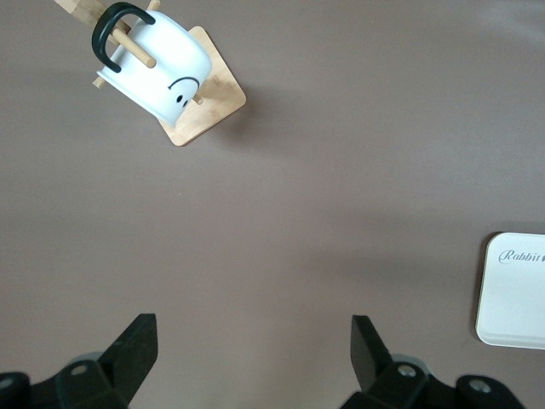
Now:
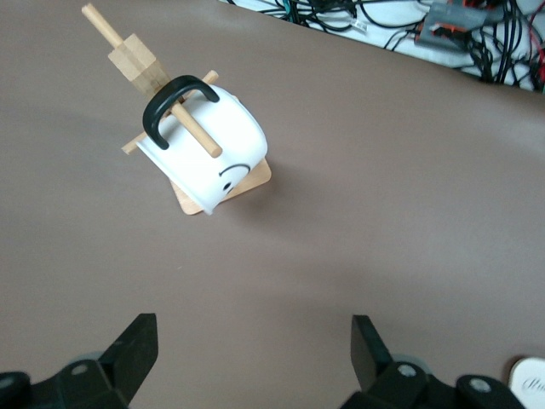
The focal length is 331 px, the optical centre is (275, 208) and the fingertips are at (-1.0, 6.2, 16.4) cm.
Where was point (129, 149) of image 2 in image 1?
[98, 83]
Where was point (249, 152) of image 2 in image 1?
[191, 65]
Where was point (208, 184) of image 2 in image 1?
[161, 98]
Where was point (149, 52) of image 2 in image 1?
out of view
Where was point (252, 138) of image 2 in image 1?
[191, 52]
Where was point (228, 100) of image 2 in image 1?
[164, 21]
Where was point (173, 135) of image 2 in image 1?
[123, 59]
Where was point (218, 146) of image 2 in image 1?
[151, 58]
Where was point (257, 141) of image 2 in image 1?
[197, 55]
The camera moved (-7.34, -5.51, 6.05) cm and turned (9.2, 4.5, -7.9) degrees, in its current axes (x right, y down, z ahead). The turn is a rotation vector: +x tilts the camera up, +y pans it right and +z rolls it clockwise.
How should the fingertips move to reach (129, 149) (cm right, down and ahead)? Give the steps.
Match in image 1: (98, 83)
Lens distortion: small
Without the rotation = (98, 83) rotated by (-9.2, -4.5, 7.9) degrees = (89, 112)
Parallax in x = 89 − 129 = -40 px
Pixels from centre = 89 − 275 = -186 px
Depth = (focal length × move right − pixels from centre × move ahead) ÷ parallax = (331 × (-7.34) − (-186) × 6.05) ÷ (-40) = (-2429.54 − (-1125.3)) ÷ (-40) = -1304.24 ÷ (-40) = 32.6 cm
Right of the camera ≈ -14.5 cm
Down from the camera ≈ -5.8 cm
From the fingertips = (right, down, depth) − fingertips = (-14.5, -5.8, 32.6) − (-1.0, 6.2, 16.4) = (-13.5, -12.0, 16.2) cm
Would closing now pinch that exact spot? no
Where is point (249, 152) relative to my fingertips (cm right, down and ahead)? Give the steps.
Match in image 1: (191, 65)
Lens distortion: small
Without the rotation = (191, 65) rotated by (-9.2, -4.5, 7.9) degrees = (185, 111)
Parallax in x = 185 − 249 = -64 px
Pixels from centre = 185 − 275 = -90 px
Depth = (focal length × move right − pixels from centre × move ahead) ÷ parallax = (331 × (-7.34) − (-90) × 6.05) ÷ (-64) = (-2429.54 − (-544.5)) ÷ (-64) = -1885.04 ÷ (-64) = 29.5 cm
Right of the camera = (x − centre x) × depth ÷ focal length = (249 − 275) × 29.5 ÷ 331 = -2.3 cm
Down from the camera = (y − centre y) × depth ÷ focal length = (152 − 208) × 29.5 ÷ 331 = -5.0 cm
From the fingertips = (right, down, depth) − fingertips = (-2.3, -5.0, 29.5) − (-1.0, 6.2, 16.4) = (-1.3, -11.2, 13.1) cm
Would closing now pinch that exact spot? no
